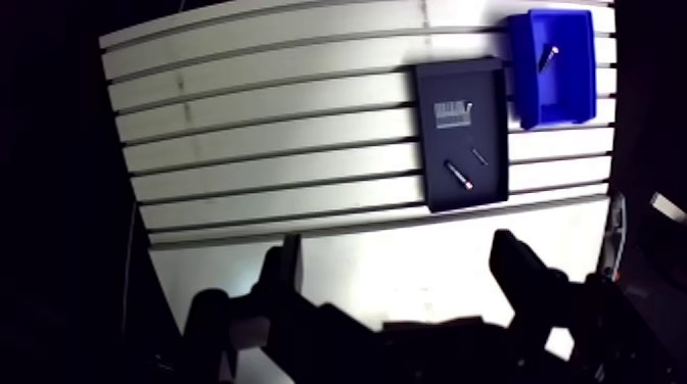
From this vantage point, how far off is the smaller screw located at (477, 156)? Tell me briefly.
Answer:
Looking through the camera, the smaller screw located at (477, 156) is about 21.2 inches away.
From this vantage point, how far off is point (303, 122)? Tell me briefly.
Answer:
Looking through the camera, point (303, 122) is about 21.0 inches away.
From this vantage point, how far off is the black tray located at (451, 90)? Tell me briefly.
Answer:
Looking through the camera, the black tray located at (451, 90) is about 19.9 inches away.
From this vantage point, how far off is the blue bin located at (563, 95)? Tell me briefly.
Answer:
Looking through the camera, the blue bin located at (563, 95) is about 19.8 inches away.
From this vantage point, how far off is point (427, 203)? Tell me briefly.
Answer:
Looking through the camera, point (427, 203) is about 21.8 inches away.
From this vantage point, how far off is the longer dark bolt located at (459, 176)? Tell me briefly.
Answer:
Looking through the camera, the longer dark bolt located at (459, 176) is about 21.3 inches away.
